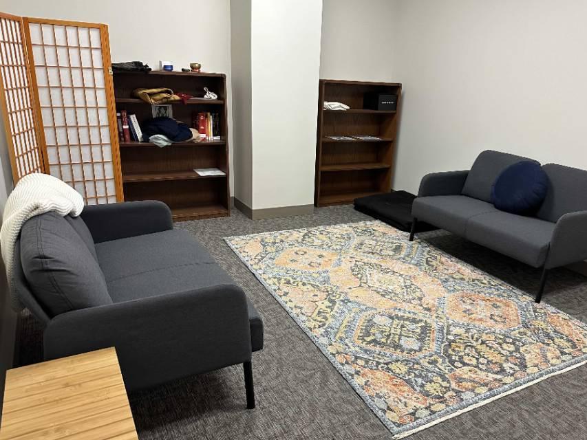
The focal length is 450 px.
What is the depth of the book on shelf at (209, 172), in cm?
416.8
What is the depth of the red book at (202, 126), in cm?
403.9
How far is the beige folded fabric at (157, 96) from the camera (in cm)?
362.5
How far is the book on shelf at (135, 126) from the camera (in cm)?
370.5
